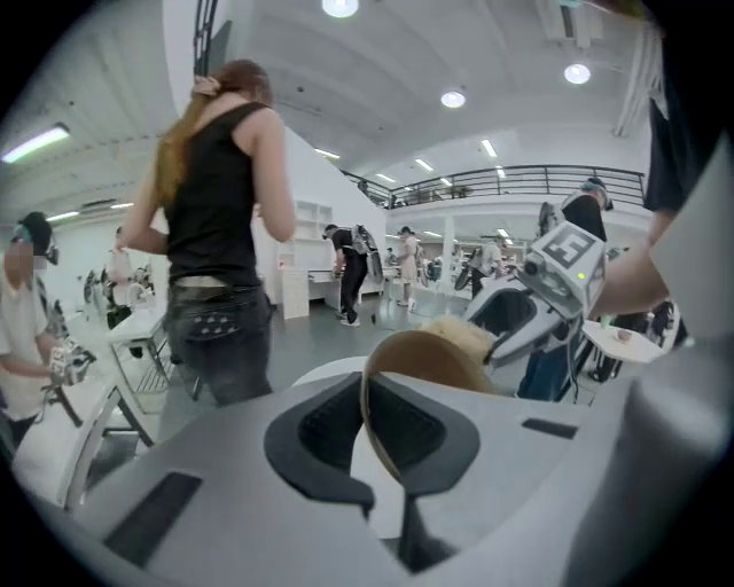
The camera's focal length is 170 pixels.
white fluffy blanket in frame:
no
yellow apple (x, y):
not found
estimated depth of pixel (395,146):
5.57 m
